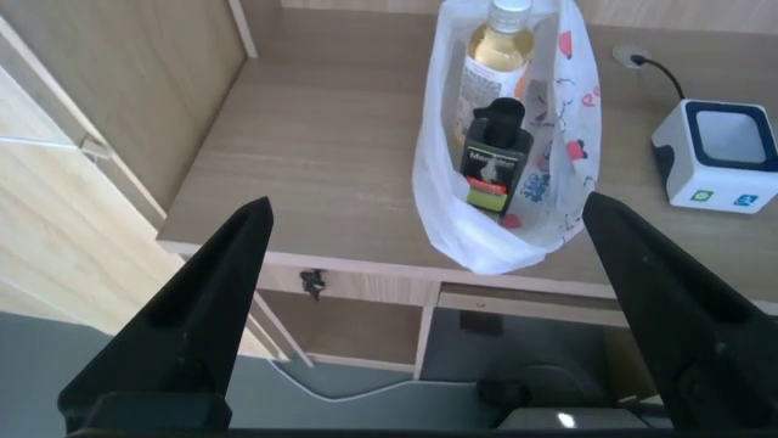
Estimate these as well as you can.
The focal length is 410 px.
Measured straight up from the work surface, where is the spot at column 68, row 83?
roughly 16.1 cm
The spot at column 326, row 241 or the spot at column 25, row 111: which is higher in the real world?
the spot at column 25, row 111
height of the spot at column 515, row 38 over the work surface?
roughly 15.4 cm
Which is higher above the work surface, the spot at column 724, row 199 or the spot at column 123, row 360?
the spot at column 123, row 360
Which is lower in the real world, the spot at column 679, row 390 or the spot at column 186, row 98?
the spot at column 186, row 98
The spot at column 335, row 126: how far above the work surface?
roughly 0.0 cm
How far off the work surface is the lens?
roughly 38.4 cm
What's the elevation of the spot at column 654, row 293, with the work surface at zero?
roughly 29.5 cm
